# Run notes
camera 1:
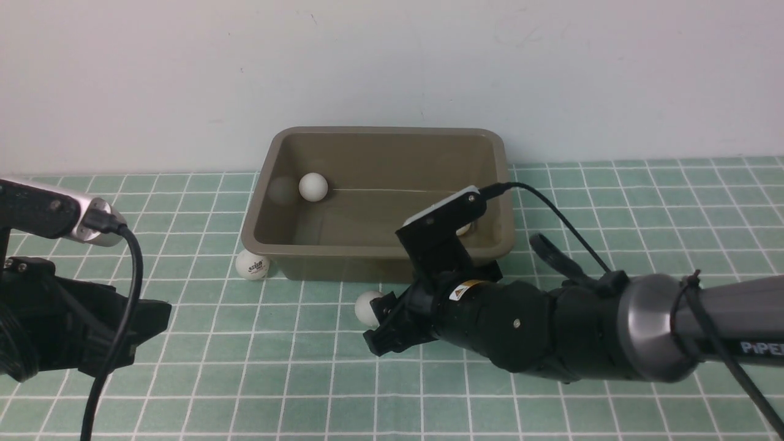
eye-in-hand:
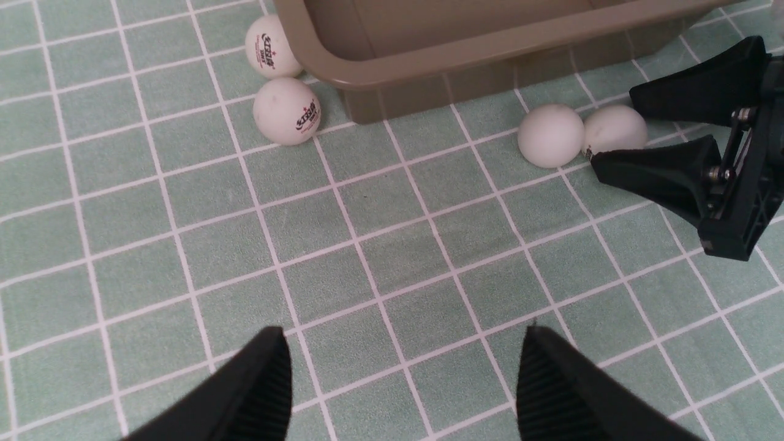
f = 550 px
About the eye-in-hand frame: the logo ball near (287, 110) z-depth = 32.3 cm
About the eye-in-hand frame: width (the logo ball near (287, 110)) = 4.1 cm
